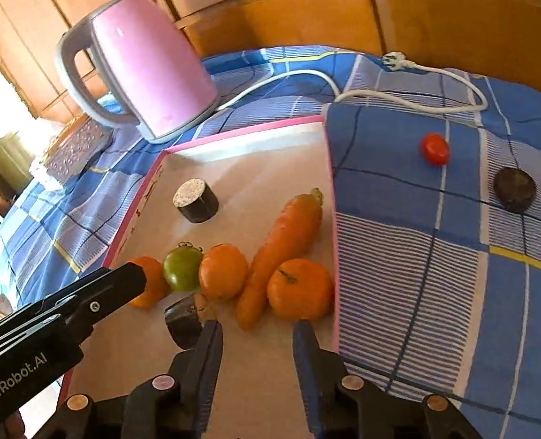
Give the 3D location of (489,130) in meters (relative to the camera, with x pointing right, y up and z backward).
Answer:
(0.230, 0.101, -0.229)

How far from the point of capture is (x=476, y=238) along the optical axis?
0.562ft

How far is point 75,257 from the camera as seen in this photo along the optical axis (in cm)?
28.6

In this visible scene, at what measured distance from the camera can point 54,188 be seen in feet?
1.574

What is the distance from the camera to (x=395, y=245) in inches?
7.39

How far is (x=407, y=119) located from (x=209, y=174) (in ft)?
0.708

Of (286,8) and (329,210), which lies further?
(286,8)

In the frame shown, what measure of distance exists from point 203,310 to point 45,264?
1.029 ft

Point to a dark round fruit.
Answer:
(514, 190)

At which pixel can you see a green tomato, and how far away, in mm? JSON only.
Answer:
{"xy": [182, 268], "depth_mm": 192}

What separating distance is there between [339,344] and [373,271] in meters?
0.054

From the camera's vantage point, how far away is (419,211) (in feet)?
0.662

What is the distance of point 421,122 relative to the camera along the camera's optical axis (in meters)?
0.251

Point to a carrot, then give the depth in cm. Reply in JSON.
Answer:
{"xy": [282, 242], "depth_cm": 18.4}

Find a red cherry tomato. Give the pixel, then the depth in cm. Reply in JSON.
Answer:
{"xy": [435, 148], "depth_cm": 21.7}

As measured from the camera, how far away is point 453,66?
1.074 feet

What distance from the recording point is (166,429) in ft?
0.180

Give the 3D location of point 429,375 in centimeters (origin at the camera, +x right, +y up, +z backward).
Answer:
(8.9, -8.2, -12.4)

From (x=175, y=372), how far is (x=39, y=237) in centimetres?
50.7

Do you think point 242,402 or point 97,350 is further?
point 97,350

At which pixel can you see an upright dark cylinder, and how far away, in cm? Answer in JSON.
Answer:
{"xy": [195, 202], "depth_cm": 23.8}

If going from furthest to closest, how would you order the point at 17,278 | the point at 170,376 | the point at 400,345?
the point at 17,278 → the point at 400,345 → the point at 170,376
